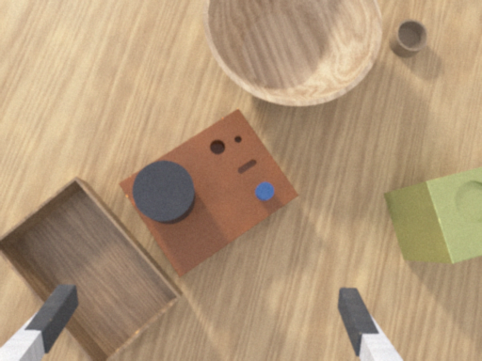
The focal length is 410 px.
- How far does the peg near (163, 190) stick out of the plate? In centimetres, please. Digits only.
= 4.7
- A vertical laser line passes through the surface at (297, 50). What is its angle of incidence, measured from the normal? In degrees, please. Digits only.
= 0
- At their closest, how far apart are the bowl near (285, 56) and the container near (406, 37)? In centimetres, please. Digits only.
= 4.7
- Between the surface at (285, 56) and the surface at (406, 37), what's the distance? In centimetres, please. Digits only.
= 12.2
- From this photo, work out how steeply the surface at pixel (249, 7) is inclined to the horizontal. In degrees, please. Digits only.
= 55
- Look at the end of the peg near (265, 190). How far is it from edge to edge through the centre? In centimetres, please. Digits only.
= 1.4
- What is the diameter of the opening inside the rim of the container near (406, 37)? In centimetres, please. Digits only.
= 2.8
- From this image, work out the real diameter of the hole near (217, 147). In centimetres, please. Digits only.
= 1.3
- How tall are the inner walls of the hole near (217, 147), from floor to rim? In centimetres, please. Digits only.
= 1.5
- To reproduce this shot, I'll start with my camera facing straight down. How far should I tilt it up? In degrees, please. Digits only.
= 10
